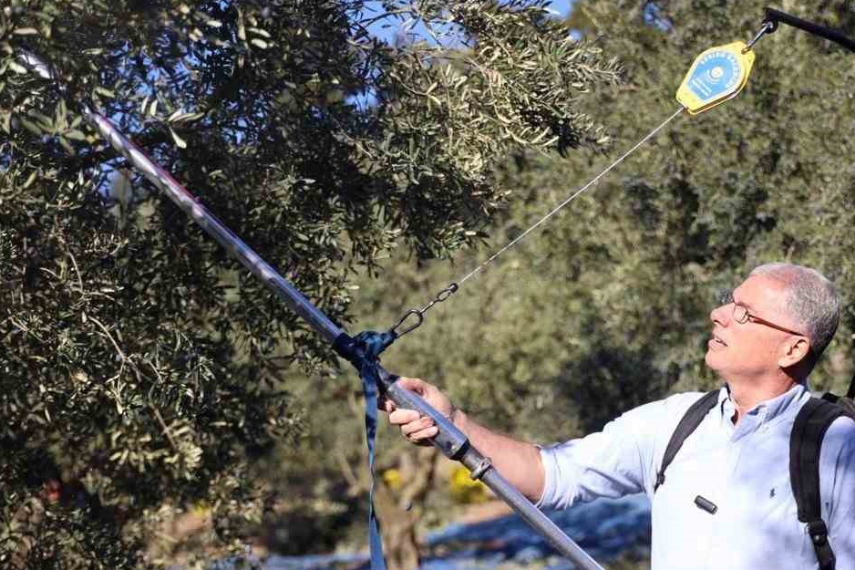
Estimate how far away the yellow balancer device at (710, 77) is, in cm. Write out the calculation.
Edge pixels: (747, 45), (684, 108)
Real span ≈ 30.7 cm
Apparent span = √((747 − 684)² + (108 − 45)²) = 89 px
Focal length ≈ 1330 px
Depth = focal length × real span ÷ apparent span = 1330 × 30.7 ÷ 89 = 458.8 cm
